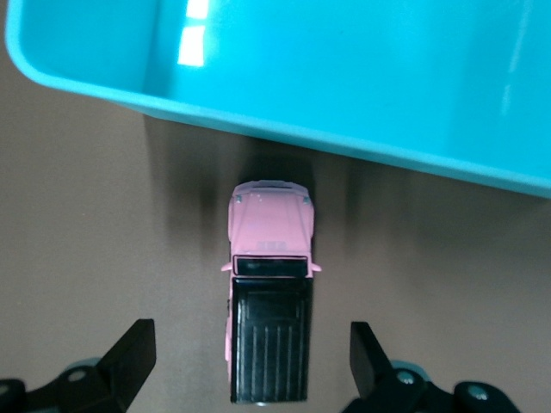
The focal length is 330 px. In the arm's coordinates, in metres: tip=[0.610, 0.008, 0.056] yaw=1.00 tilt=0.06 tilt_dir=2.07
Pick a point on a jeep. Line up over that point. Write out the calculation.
Jeep: pixel (269, 319)
Spot straight below the gripper: (256, 320)
Gap right in the image ≈ 0.006 m
Gap up in the image ≈ -0.001 m
Image right, in the arm's axes = (cos(yaw), sin(yaw)) = (cos(1.00), sin(1.00)) = (0.540, 0.841)
Image up, in the arm's axes = (-sin(yaw), cos(yaw)) = (-0.841, 0.540)
Move = gap right × image right + gap up × image up = 0.006 × (0.540, 0.841) + (-0.001) × (-0.841, 0.540) = (0.004, 0.005) m
New position = tip + move = (0.610, 0.008) + (0.004, 0.005) = (0.614, 0.013) m
Length of the move = √(0.004² + 0.005²) = 0.006 m
Lined up to begin with (within 0.02 m)? 0.006 < 0.02, so yes
